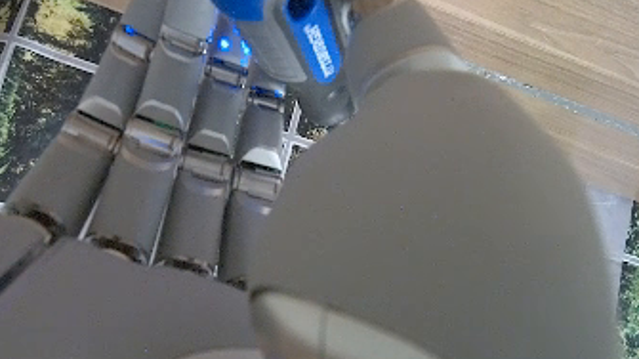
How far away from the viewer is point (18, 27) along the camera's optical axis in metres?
0.493

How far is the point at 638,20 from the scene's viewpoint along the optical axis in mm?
262

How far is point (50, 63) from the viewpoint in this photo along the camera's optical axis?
506 millimetres

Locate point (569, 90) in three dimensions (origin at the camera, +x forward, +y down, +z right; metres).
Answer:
(0.389, -0.069, 0.201)

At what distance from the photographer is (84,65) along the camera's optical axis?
1.712ft

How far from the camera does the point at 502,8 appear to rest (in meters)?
0.283

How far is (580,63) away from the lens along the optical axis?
0.333 metres

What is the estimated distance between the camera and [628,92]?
1.189 feet

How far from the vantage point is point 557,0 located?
0.856 feet

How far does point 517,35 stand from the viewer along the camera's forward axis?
0.315 metres
